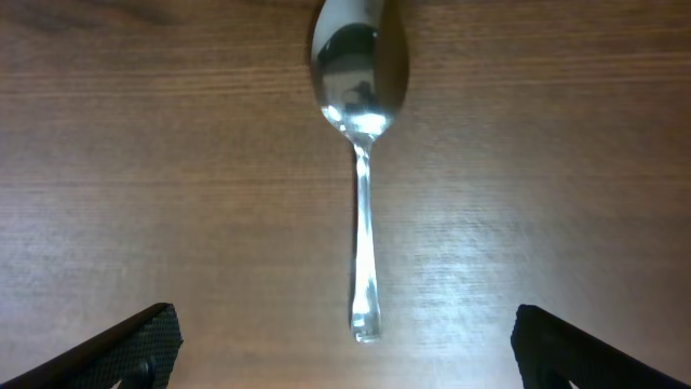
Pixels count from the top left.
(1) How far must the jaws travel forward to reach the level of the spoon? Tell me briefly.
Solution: 0.088 meters more.
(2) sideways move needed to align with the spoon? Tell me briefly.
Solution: Close to 0.006 meters right.
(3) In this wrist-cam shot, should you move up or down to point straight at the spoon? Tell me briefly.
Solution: Looks like up.
